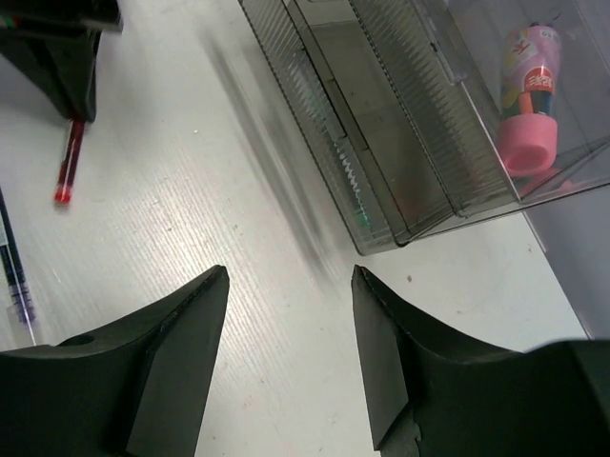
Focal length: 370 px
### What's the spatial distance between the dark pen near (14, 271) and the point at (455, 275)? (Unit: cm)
I'd say 39.7 cm.

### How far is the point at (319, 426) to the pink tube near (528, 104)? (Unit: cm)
~31.0 cm

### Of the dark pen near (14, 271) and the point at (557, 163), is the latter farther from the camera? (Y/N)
Y

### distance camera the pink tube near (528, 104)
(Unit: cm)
Around 29.0 cm.

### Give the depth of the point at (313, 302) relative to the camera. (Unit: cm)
About 33.4 cm.

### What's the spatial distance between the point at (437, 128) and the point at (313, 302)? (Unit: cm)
My estimate is 17.7 cm.

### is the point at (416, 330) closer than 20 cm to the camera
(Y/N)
Y

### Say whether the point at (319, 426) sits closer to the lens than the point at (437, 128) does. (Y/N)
N

